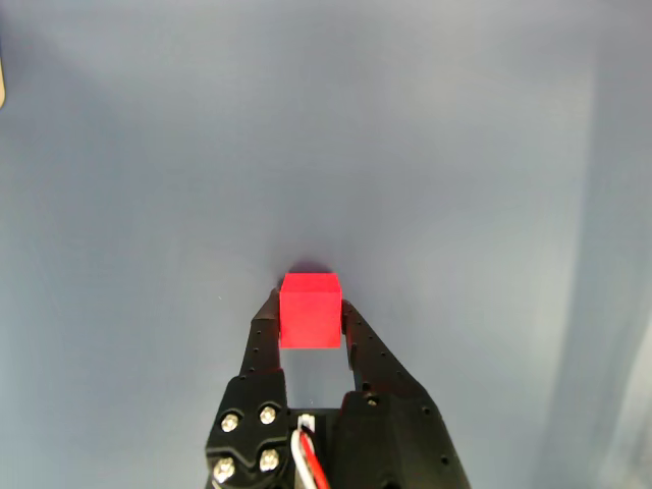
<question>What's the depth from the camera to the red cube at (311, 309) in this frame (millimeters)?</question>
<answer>122</answer>
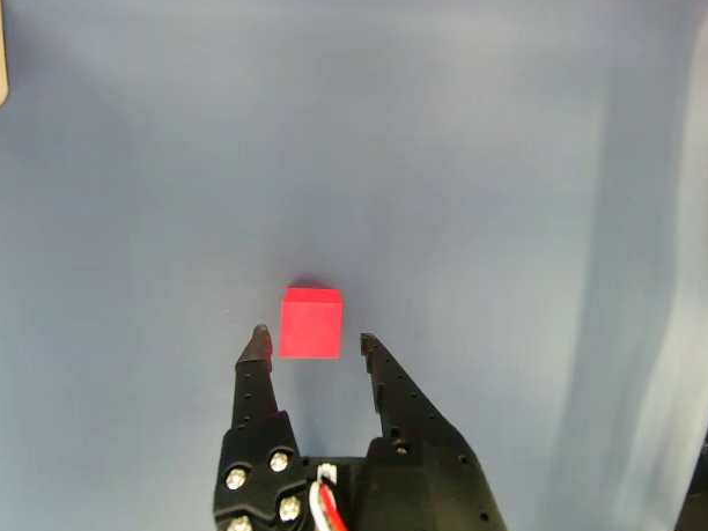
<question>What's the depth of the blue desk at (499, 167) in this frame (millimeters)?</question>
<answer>168</answer>
